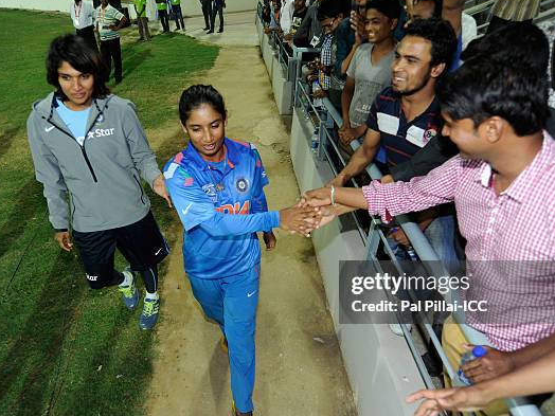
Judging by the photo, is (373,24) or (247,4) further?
(247,4)

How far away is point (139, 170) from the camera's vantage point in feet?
10.3

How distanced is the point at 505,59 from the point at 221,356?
2.91 meters

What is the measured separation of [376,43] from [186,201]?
2458 millimetres

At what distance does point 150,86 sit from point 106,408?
9.16 metres

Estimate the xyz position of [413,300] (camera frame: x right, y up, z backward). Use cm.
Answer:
(82, -56, -241)

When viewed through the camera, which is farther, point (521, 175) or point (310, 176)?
point (310, 176)

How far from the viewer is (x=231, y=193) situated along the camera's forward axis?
2452 mm

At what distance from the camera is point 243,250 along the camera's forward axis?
2.54 meters

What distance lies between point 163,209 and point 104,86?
2835 mm

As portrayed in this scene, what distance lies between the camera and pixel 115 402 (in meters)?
3.02

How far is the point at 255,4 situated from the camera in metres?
24.2

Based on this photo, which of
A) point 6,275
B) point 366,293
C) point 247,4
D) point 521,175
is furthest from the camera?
point 247,4

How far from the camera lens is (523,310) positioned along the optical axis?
1.64m

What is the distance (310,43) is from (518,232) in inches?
256

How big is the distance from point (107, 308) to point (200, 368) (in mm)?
1227

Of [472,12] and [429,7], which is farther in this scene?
[472,12]

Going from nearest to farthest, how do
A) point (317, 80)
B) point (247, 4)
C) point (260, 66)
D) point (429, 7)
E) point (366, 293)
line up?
point (366, 293) < point (429, 7) < point (317, 80) < point (260, 66) < point (247, 4)

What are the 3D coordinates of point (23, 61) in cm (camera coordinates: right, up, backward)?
(-850, 489, -1367)

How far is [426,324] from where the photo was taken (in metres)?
2.05

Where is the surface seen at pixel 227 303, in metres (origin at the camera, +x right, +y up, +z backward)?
(-0.32, -0.61, -2.57)

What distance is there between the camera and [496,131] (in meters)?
1.46

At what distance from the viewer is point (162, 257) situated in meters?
3.50
